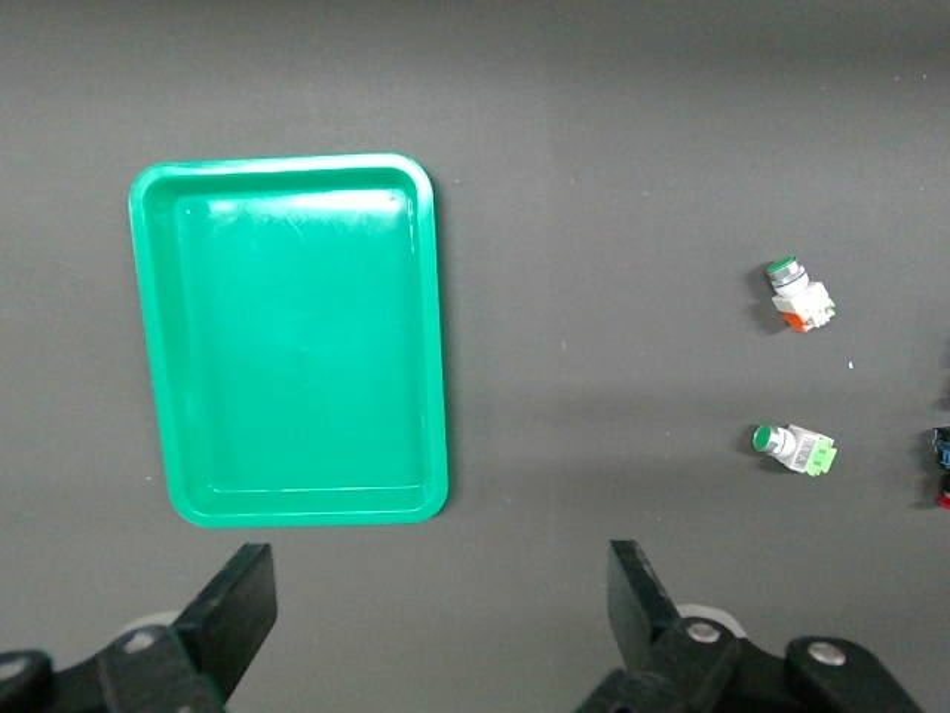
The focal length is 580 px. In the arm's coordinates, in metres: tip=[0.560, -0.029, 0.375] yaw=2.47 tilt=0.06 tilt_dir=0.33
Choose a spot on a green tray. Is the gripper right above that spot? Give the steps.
Green tray: pixel (288, 274)
Going straight down, the gripper lands at: (482, 373)
Offset right in the image ≈ -0.175 m
Offset up in the image ≈ 0.096 m
Image right, in the arm's axes = (cos(yaw), sin(yaw)) = (cos(2.47), sin(2.47)) = (-0.783, 0.622)
Image up, in the arm's axes = (-sin(yaw), cos(yaw)) = (-0.622, -0.783)
Move = offset right × image right + offset up × image up = -0.175 × (-0.783, 0.622) + 0.096 × (-0.622, -0.783) = (0.077, -0.184) m
Goal = tip + move = (0.560, -0.029) + (0.077, -0.184) = (0.637, -0.213) m
Distance to move = √(0.077² + (-0.184)²) = 0.199 m
Lined up (within 0.02 m)? 0.199 ≥ 0.02, so no
